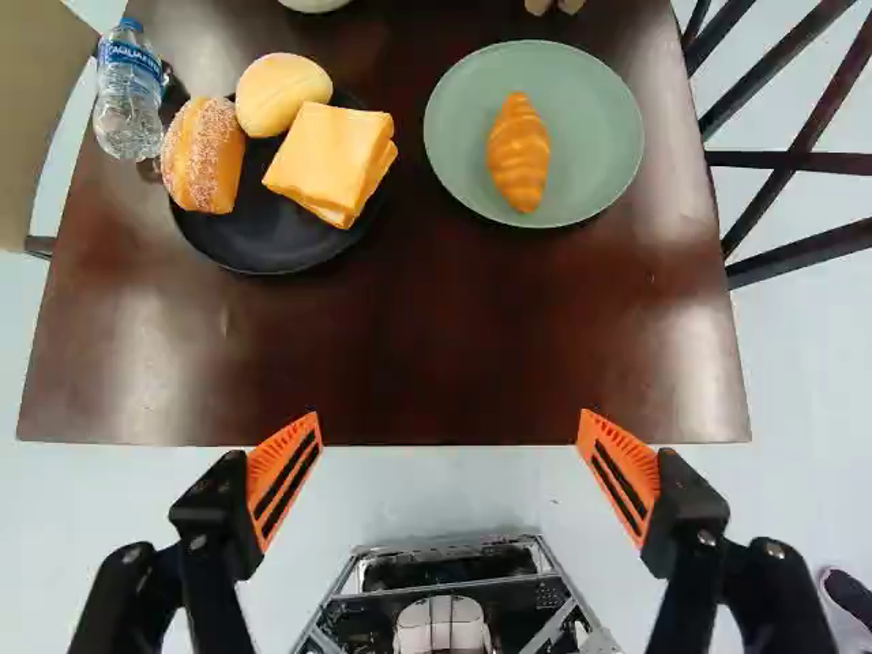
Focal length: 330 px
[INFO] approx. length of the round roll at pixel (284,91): 10.7 centimetres
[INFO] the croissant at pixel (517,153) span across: 7.0 centimetres
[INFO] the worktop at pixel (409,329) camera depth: 35.3 centimetres
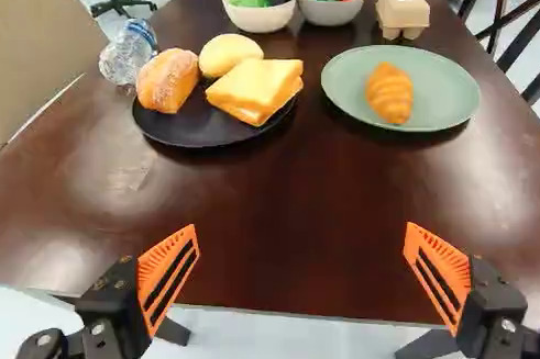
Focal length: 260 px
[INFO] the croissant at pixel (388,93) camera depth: 38.2 centimetres
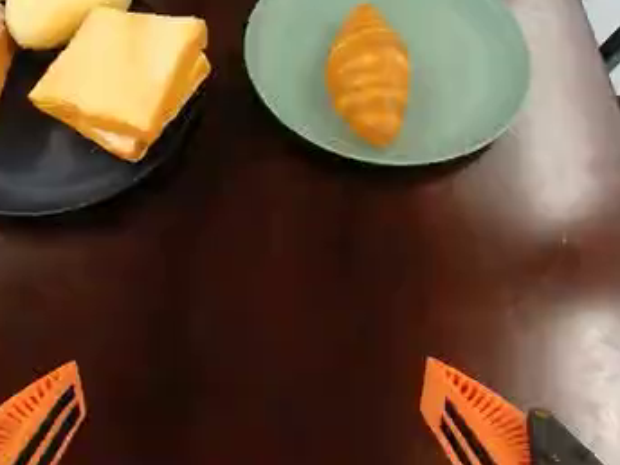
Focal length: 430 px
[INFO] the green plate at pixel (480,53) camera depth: 39.3 centimetres
